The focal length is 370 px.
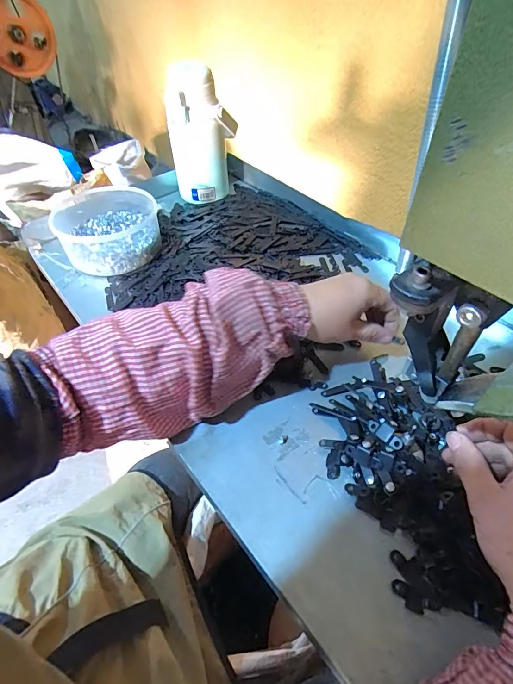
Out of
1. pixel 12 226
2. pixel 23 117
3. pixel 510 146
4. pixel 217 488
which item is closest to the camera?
pixel 510 146

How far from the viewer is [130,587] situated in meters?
0.46

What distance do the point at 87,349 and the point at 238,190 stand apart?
0.50 metres

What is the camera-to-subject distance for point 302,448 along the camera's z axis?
358 mm

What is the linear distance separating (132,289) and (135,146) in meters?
1.81

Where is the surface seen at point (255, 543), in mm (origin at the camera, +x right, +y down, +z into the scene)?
(-1, 165, 304)

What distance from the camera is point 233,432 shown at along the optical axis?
0.37 meters

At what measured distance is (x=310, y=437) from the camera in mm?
365

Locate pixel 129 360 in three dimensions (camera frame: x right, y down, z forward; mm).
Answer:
(-105, 16, 309)

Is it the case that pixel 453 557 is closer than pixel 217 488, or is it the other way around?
pixel 453 557

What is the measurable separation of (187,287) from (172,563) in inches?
15.16

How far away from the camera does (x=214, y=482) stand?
341mm

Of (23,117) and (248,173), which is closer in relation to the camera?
(248,173)

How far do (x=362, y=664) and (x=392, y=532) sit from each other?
9.2 centimetres

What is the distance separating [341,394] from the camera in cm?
39.3

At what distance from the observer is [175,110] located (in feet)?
1.81

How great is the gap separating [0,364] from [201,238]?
0.37 metres

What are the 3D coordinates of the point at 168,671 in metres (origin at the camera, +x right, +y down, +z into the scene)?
(-0.092, 0.343, 0.386)

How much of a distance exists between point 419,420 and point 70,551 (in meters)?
0.46

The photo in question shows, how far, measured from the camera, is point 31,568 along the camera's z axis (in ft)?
1.49

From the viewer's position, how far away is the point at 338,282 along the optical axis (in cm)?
36.9

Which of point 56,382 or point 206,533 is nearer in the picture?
point 56,382

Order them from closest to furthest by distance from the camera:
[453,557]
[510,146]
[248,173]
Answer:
1. [510,146]
2. [453,557]
3. [248,173]
